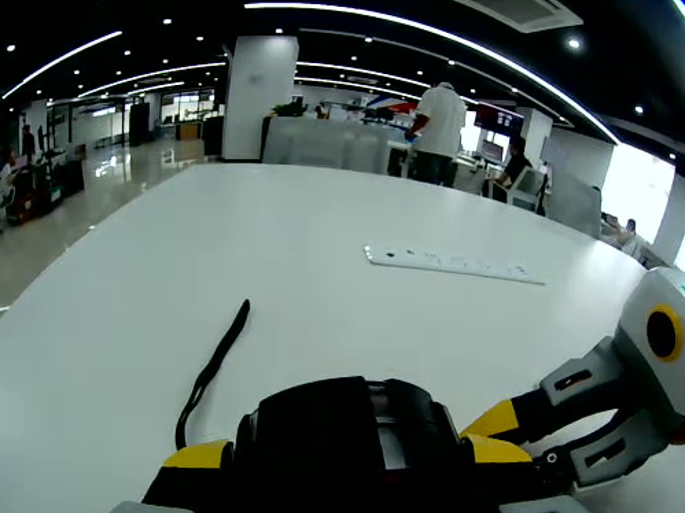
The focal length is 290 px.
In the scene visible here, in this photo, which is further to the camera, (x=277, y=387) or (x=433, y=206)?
(x=433, y=206)

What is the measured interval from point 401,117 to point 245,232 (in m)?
5.580

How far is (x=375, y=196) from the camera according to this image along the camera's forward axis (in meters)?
0.633

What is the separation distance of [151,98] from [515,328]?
680.5cm

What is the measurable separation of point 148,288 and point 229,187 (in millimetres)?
373

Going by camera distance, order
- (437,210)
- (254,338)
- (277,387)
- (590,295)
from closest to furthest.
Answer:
(277,387), (254,338), (590,295), (437,210)

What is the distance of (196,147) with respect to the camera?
4584 millimetres

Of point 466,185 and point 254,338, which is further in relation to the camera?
point 466,185

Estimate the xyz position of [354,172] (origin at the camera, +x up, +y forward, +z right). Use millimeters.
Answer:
(258, 861, 35)

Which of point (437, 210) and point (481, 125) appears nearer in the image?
point (437, 210)

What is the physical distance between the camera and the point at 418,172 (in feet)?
9.822

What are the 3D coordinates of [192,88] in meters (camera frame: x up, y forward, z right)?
(3.504, 4.610, -3.001)

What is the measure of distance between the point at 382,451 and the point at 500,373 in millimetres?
193

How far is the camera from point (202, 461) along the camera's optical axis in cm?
6.9

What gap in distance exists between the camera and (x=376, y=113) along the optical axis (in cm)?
483.0

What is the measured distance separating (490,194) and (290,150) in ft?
10.152

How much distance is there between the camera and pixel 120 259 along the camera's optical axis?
0.280m

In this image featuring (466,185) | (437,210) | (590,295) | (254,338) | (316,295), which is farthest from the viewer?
(466,185)

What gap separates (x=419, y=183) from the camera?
0.893 metres

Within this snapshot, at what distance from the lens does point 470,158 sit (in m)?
4.016

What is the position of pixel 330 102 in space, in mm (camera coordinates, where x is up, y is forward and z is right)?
(3076, 5198, -276)

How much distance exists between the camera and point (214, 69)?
453.6 centimetres

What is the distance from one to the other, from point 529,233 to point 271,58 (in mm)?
5264
